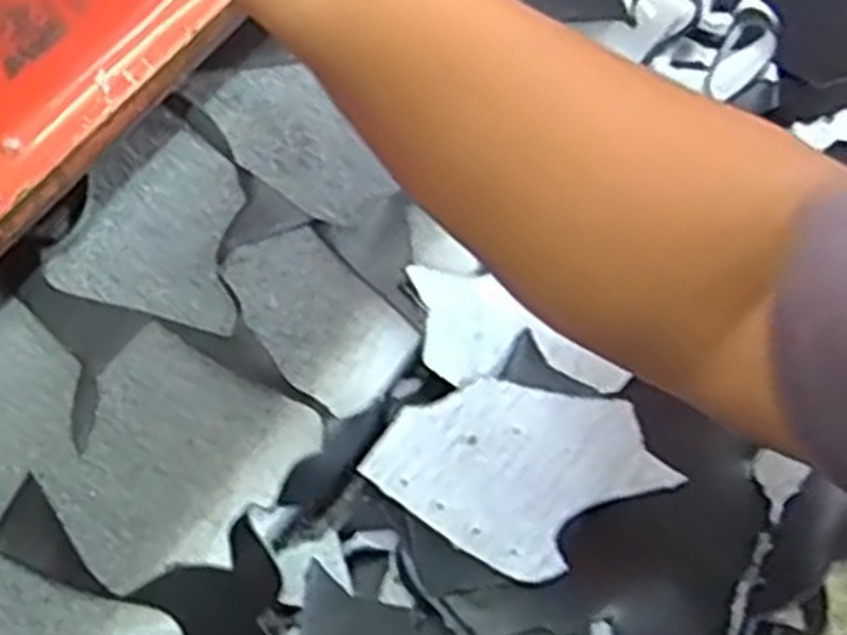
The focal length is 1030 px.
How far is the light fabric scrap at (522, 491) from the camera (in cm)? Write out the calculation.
Edges: (445, 537), (627, 401)
Real span ≈ 10.9 cm
Apparent span = sqrt((627 - 445)^2 + (537 - 401)^2) = 227 px
Distance = focal length * real span / apparent span = 1030 * 10.9 / 227 = 49.5 cm
